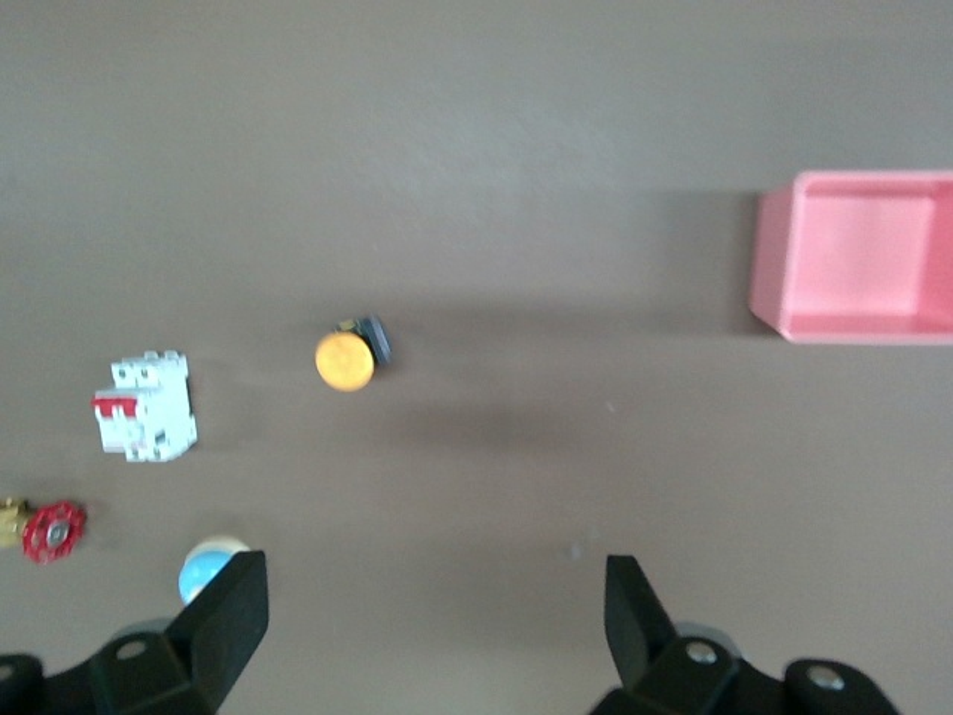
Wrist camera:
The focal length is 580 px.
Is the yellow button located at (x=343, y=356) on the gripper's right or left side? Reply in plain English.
The side of the gripper that the yellow button located at (x=343, y=356) is on is the left.
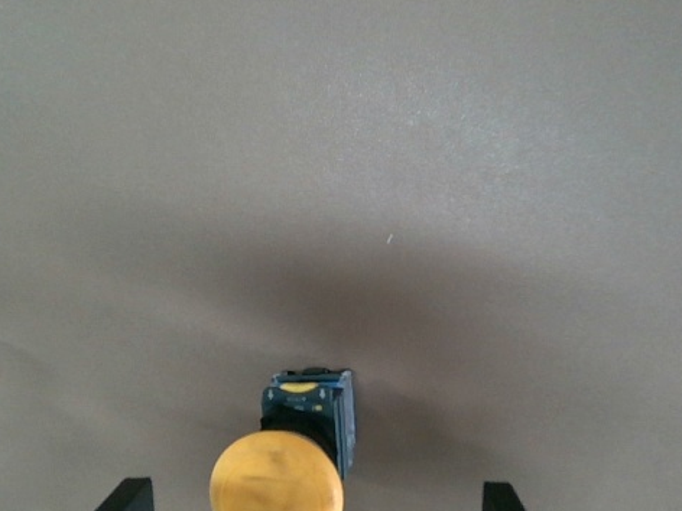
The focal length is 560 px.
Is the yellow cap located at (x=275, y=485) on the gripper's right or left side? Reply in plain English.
The side of the gripper that the yellow cap located at (x=275, y=485) is on is the left.
